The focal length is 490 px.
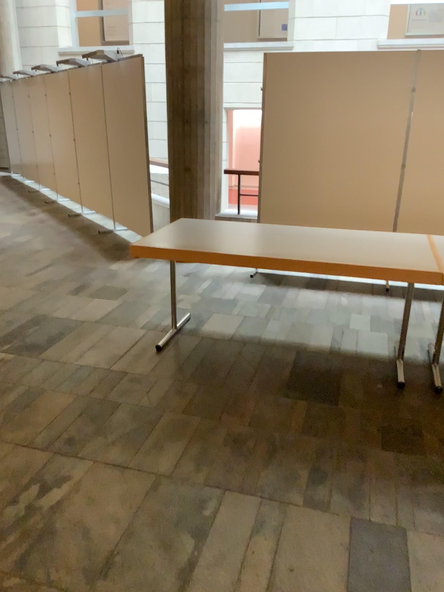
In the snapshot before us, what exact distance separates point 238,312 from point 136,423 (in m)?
1.56

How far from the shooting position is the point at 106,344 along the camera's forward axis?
3312 millimetres

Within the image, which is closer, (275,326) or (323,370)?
(323,370)

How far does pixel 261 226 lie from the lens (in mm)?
3420

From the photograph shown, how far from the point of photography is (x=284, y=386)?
285 cm

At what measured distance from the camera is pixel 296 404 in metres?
2.67

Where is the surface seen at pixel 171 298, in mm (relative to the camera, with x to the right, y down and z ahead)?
(-362, 28, 3451)

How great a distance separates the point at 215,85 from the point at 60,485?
374 centimetres

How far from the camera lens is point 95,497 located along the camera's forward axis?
2014 millimetres

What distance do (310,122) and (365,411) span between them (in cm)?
267

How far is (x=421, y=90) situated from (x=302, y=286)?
1843mm

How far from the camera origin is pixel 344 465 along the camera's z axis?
2.22 metres

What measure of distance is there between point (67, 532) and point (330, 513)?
3.32 feet

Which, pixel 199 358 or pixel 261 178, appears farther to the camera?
pixel 261 178

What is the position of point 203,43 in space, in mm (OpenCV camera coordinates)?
(-172, -2215, 4375)

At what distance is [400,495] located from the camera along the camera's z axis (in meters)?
2.05

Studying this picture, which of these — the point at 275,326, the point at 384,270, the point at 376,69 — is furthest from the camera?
the point at 376,69

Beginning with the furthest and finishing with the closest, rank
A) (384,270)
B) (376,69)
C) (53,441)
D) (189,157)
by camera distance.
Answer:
1. (189,157)
2. (376,69)
3. (384,270)
4. (53,441)

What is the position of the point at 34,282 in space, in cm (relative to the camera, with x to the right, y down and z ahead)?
(-167, -11, 439)

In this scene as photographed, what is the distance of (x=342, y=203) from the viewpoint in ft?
14.4

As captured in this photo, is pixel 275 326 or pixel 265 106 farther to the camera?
pixel 265 106

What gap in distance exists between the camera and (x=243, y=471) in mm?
2164

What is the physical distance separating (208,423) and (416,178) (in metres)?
2.89
